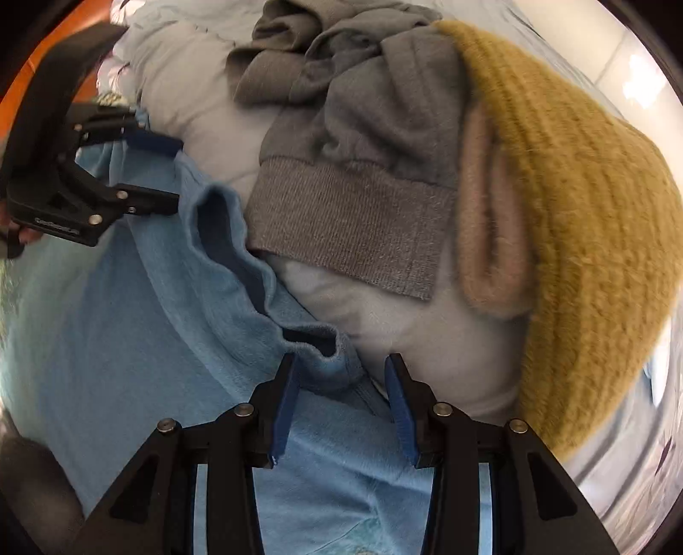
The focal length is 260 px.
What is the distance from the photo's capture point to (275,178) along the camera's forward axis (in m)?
0.125

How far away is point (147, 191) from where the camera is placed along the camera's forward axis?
0.103 metres

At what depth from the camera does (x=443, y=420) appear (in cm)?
7.0

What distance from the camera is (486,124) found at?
0.276 ft

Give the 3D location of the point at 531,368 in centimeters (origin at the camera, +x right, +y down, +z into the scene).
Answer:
(7.8, 3.1, 8.3)

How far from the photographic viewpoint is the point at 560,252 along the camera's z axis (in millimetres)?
64

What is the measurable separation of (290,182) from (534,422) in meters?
0.158

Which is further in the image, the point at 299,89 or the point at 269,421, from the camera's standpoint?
the point at 299,89

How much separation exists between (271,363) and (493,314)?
0.104m

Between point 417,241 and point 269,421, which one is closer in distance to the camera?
point 269,421

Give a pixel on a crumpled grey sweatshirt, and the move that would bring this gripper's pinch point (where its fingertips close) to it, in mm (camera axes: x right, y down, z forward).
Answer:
(350, 179), offset (3, -91, -13)

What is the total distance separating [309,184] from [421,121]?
2.48 inches

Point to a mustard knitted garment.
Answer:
(576, 205)

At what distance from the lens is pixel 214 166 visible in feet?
0.489

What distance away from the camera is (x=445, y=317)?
11.7cm

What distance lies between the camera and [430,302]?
0.118 metres

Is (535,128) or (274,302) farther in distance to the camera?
(274,302)

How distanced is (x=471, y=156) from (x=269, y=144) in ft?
0.373

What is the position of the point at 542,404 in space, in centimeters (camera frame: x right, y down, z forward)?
(7.9, 4.4, 7.3)
